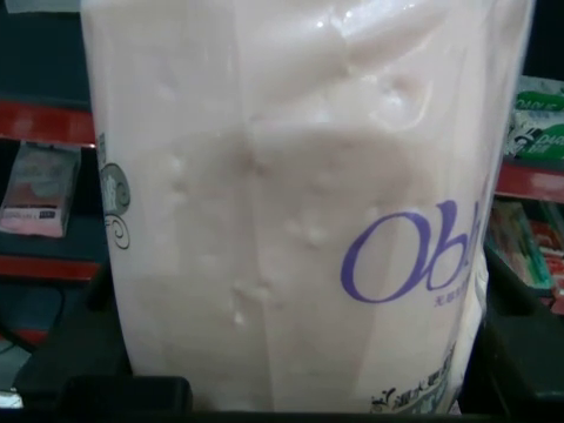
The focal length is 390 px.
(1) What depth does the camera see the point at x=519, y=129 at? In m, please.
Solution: 0.448 m
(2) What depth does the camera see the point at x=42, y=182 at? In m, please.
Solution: 0.740 m
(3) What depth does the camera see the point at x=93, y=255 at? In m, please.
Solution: 0.727 m
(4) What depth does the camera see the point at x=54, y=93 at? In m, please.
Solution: 0.384 m
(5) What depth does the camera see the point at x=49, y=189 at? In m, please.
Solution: 0.735 m
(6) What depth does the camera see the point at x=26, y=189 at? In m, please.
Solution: 0.726 m
